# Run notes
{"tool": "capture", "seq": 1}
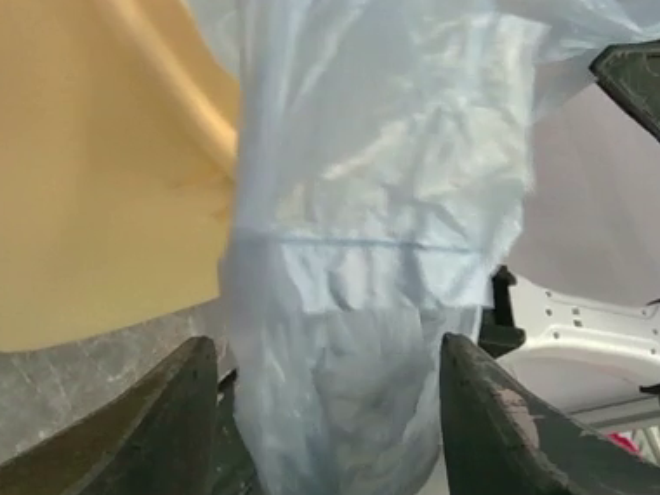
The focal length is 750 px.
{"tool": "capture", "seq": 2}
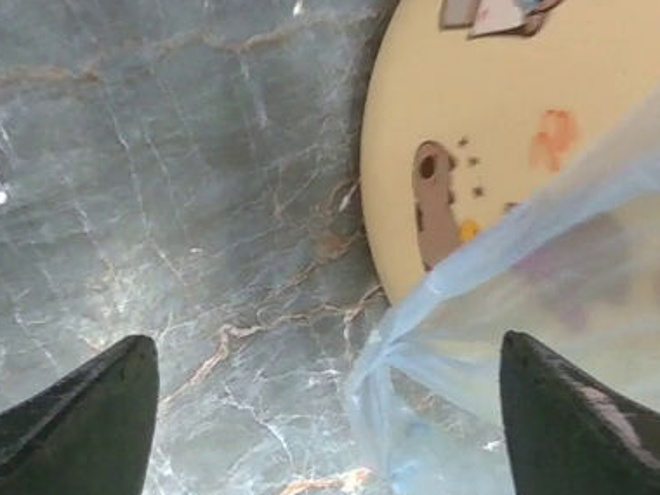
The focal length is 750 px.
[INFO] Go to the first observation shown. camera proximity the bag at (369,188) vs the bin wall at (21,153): the bag
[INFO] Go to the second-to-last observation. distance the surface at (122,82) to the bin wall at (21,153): 5.3 centimetres
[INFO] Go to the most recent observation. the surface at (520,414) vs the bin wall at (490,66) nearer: the surface at (520,414)
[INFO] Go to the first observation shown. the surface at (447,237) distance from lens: 15.1 centimetres
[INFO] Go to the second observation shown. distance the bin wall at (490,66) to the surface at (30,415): 14.3 centimetres
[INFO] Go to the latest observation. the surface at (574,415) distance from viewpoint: 10.4 centimetres
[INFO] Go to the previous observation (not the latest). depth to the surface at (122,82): 19.8 centimetres
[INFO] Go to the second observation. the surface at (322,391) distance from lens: 26.5 centimetres
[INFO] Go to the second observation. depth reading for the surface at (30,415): 10.2 centimetres
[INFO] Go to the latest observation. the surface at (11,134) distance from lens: 19.6 centimetres
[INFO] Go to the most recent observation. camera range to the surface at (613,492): 8.8 centimetres
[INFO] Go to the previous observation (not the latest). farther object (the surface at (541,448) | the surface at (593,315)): the surface at (593,315)
